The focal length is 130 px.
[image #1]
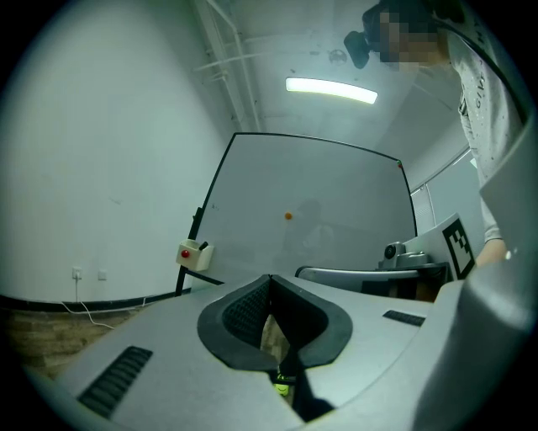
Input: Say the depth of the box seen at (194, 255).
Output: 48.4 cm.
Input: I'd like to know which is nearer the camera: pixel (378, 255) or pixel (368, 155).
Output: Pixel (378, 255).
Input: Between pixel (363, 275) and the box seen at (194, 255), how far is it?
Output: 57.6 cm.
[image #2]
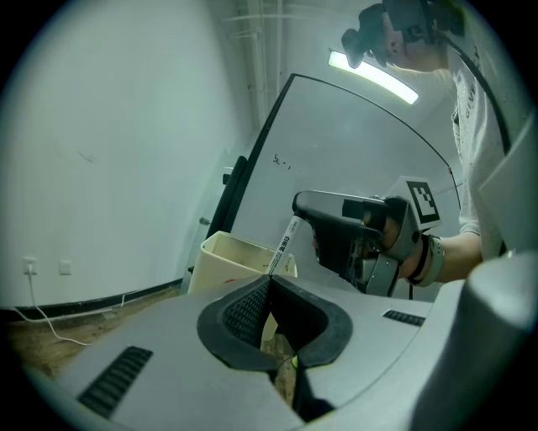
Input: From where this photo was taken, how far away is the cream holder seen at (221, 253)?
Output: 18.8 cm.
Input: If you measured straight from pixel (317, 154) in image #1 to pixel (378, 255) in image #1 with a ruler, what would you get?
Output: 68.5 cm.
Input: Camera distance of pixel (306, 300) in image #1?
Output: 6.6 cm.
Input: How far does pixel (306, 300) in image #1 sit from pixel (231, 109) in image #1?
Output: 316.5 cm.
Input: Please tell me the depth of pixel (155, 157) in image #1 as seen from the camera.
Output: 112.2 cm.
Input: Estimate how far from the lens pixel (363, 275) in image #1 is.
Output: 7.4 cm.
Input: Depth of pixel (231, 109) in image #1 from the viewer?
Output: 213.8 cm.
